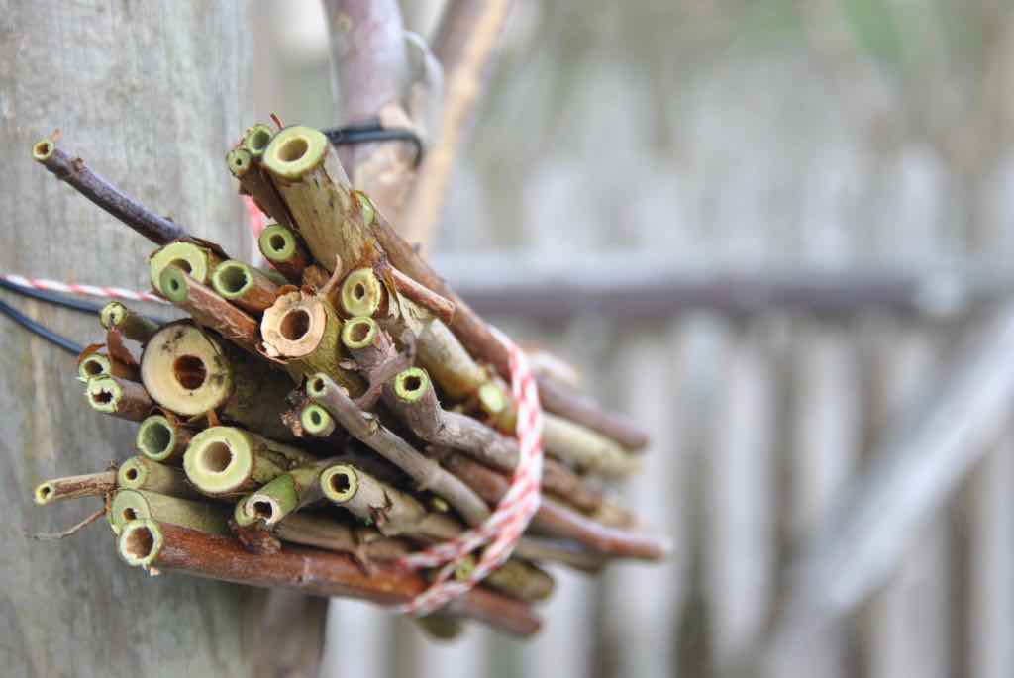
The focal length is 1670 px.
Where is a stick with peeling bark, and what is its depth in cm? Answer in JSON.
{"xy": [303, 572], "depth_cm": 45.1}
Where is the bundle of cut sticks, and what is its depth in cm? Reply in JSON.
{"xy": [333, 409], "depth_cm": 40.9}
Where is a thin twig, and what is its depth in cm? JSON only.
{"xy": [395, 449], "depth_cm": 43.9}
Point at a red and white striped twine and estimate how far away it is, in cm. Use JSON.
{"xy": [504, 512], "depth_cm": 49.4}
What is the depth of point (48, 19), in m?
0.443
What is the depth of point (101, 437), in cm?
45.0
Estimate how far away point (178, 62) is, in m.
0.458
